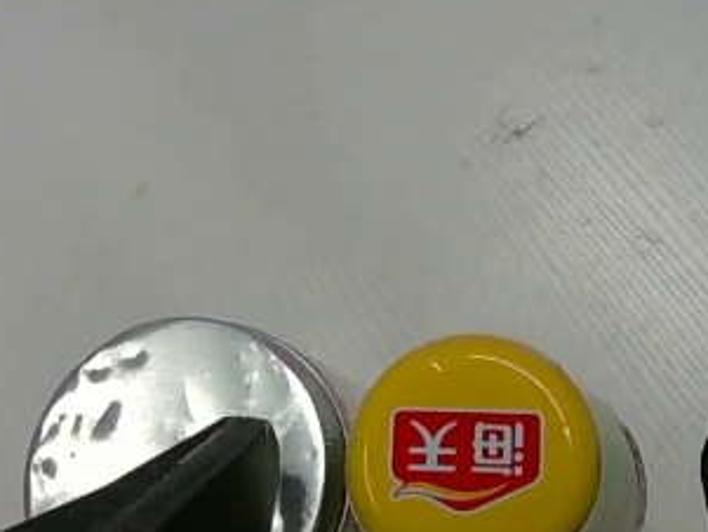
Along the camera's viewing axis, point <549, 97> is three hundred twenty-five millimetres out.
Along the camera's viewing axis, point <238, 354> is one hundred sixty-nine millimetres out.
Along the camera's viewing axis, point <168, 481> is one hundred fourteen millimetres out.
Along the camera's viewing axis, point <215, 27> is three hundred sixty-seven millimetres out.
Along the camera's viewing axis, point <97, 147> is three hundred sixty-five millimetres out.
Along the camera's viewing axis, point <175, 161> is three hundred fifty-five millimetres out.
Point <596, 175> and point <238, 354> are one hundred eighty-three millimetres apart.
